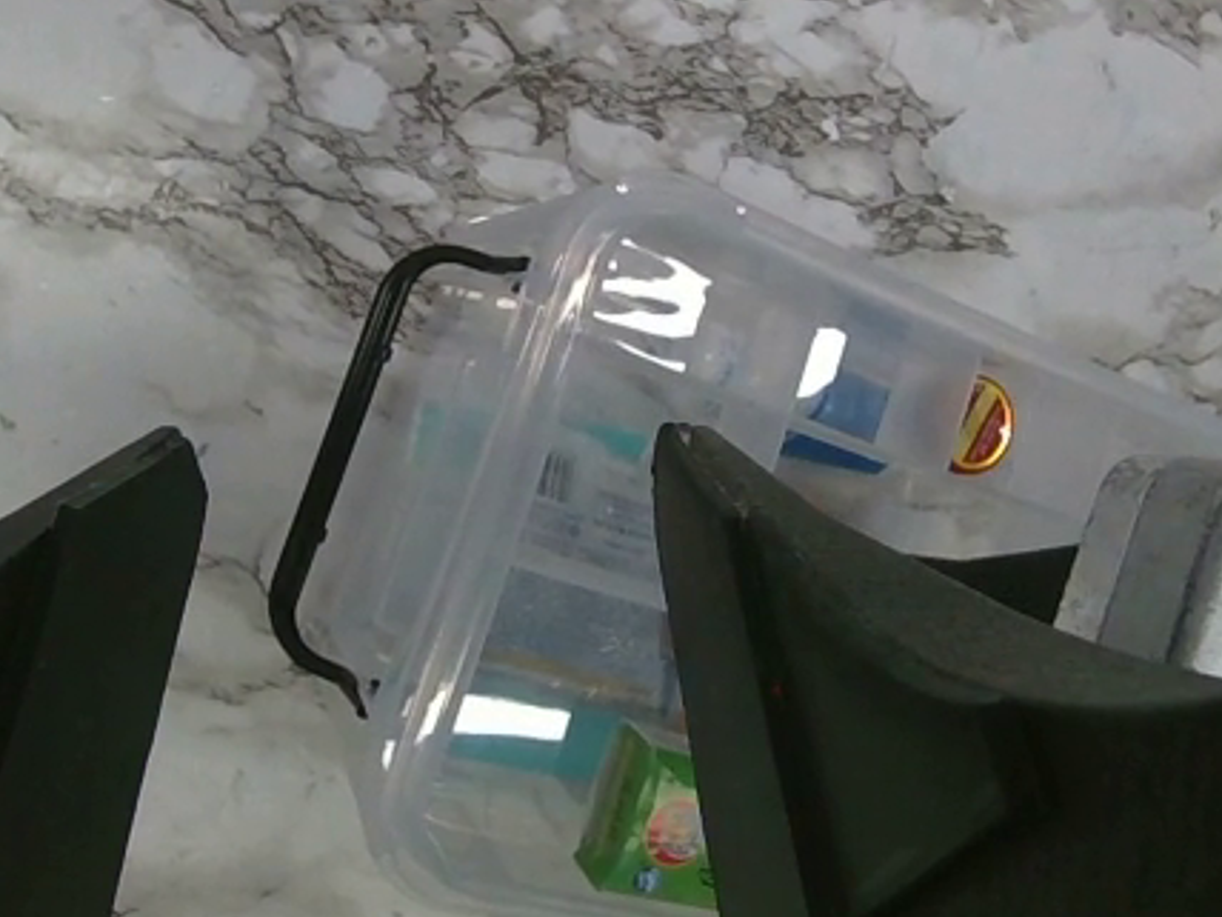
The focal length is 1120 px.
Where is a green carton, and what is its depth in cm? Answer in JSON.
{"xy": [643, 838], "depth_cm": 24.3}
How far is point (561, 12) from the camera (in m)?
0.366
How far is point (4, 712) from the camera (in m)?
0.087
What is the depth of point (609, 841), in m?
0.247
